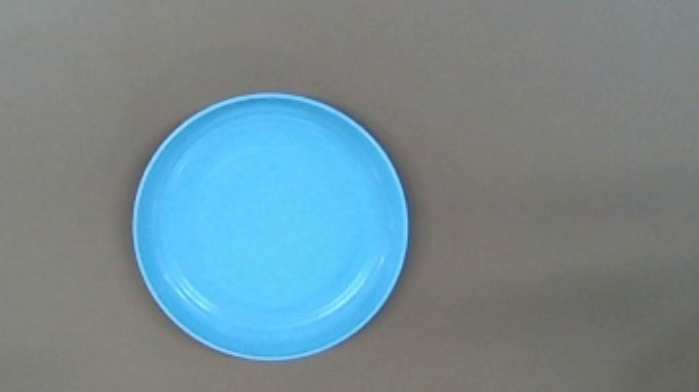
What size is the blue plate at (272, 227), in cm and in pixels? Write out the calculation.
True size ~ 20.1 cm
Edge pixels: (132, 227), (408, 227)
Size in the image = 408 - 132 = 276 px
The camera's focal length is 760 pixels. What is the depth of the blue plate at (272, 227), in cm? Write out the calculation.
Depth = focal length * true size / size in the image = 760 * 20.1 / 276 = 55.3 cm
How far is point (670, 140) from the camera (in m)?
0.558
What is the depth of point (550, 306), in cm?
58.6
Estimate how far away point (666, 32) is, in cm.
54.1
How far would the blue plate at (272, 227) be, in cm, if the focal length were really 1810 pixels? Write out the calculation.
Depth = focal length * true size / size in the image = 1810 * 20.1 / 276 = 131.8 cm
